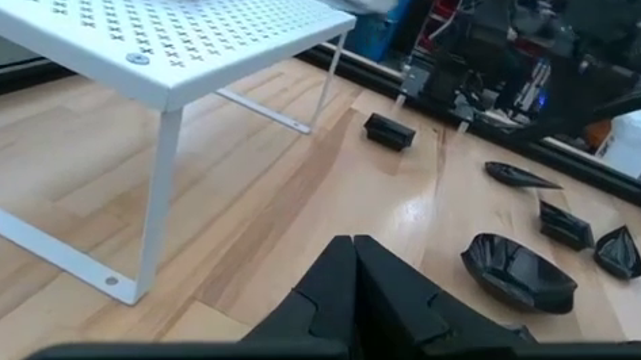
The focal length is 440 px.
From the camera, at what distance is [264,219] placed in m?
0.361

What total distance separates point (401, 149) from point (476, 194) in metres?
0.108

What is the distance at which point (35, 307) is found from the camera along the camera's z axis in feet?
0.755

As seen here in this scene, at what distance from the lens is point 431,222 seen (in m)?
0.444

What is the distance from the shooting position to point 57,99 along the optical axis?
0.411m

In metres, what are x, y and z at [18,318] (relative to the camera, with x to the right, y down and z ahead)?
(-0.156, 0.072, 0.222)

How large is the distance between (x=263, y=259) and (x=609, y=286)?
37.1 cm

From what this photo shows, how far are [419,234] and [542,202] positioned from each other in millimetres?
226

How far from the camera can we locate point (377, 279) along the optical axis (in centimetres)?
7.9

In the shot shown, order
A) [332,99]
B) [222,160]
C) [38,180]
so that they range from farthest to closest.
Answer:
[332,99]
[222,160]
[38,180]

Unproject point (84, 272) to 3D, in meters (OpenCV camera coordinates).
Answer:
(-0.140, 0.055, 0.257)

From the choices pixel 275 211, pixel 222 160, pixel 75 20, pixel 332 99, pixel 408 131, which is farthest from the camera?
pixel 332 99

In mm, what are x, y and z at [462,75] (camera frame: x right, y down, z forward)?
(224, -165, 693)

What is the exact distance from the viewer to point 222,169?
401 millimetres

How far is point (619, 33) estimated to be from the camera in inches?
15.39

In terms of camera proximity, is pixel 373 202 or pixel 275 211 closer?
pixel 275 211

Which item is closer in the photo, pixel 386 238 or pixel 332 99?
pixel 386 238

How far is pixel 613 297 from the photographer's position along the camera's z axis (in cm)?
43.9

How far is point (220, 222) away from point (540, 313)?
0.280 metres

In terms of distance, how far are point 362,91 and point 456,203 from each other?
0.299 meters

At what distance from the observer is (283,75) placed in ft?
2.201

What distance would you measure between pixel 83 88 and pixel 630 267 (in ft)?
1.997

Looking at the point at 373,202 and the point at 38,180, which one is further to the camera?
the point at 373,202
